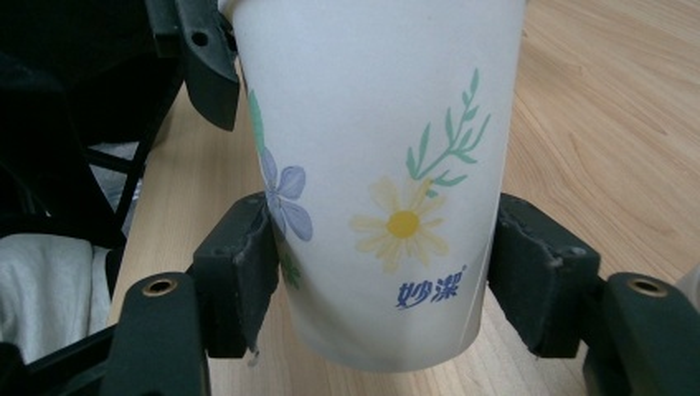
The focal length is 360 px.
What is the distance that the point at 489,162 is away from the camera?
7.2 centimetres

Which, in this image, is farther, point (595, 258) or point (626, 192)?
point (626, 192)

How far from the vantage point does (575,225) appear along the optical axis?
8.78 inches

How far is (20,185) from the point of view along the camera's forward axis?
0.374m

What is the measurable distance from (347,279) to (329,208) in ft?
0.055

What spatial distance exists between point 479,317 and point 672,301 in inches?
1.60

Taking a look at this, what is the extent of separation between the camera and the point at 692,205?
21.9 cm

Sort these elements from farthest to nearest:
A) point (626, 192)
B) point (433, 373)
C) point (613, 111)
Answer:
point (613, 111), point (626, 192), point (433, 373)

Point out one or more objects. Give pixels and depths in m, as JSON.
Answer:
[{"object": "cup", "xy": [380, 165], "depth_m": 0.066}]

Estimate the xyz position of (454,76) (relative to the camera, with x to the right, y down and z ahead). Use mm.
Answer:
(18, -21, 61)

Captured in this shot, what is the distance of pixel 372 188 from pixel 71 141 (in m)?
0.419

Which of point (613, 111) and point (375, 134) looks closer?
point (375, 134)

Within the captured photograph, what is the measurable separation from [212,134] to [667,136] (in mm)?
377

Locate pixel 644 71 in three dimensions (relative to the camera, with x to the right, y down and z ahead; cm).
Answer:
(25.8, -11.1, 30.9)

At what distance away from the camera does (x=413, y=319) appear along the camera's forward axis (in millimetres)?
80

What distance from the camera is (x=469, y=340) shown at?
92mm

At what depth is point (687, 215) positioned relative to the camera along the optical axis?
0.215 meters

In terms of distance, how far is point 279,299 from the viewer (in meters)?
0.222
